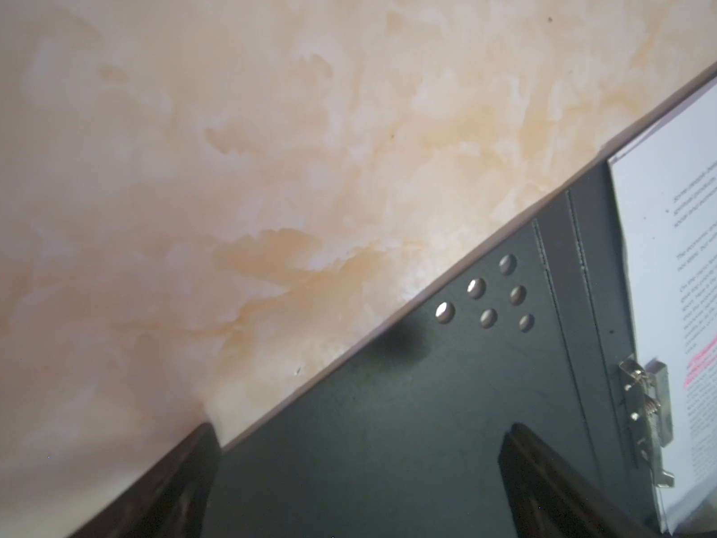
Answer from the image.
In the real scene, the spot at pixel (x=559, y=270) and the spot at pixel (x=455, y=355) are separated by 5.5 cm, point to point.
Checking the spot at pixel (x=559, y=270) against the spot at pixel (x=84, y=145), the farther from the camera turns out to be the spot at pixel (x=559, y=270).
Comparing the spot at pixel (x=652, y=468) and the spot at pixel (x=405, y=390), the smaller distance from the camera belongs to the spot at pixel (x=405, y=390).
